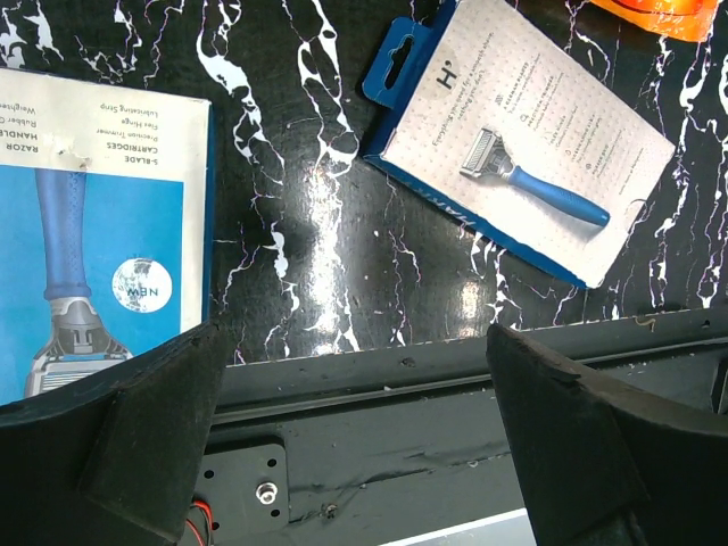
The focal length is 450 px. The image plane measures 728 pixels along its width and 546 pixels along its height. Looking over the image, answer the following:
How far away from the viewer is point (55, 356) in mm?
221

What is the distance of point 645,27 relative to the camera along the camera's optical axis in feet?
0.982

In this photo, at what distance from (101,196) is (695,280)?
45.6 centimetres

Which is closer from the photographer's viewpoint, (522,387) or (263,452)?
(522,387)

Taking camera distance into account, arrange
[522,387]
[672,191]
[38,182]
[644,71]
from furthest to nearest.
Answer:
[672,191]
[644,71]
[38,182]
[522,387]

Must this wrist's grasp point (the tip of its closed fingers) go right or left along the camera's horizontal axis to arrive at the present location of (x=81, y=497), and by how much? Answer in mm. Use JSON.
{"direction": "left", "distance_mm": 45}

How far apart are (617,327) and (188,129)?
36.4cm

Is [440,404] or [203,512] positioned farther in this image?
[440,404]

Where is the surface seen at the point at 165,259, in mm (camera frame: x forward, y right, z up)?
(225, -102, 9)

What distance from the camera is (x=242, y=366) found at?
28.9 cm

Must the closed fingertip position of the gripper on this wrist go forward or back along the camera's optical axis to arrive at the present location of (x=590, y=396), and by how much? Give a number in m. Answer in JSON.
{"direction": "back", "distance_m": 0.063}

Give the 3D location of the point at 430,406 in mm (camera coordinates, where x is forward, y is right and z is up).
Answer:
(333, 49, -97)

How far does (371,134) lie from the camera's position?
0.905 ft

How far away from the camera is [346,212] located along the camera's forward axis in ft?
0.925

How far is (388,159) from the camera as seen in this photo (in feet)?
0.811

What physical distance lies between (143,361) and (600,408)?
0.098 metres

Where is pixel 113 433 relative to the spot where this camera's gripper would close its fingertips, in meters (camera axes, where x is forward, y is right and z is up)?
(-0.069, -0.044, -0.009)

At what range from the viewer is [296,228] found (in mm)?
275

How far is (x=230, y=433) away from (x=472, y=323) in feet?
0.611

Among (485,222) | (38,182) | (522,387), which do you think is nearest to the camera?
(522,387)

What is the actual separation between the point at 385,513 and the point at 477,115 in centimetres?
29.1

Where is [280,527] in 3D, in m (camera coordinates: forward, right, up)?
(0.312, -0.060, -0.178)

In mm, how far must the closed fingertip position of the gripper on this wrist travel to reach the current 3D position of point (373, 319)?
155

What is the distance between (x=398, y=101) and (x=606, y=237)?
0.565ft

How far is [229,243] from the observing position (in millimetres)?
265

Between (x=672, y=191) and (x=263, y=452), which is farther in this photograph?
(x=672, y=191)

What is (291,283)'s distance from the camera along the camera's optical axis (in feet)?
0.925
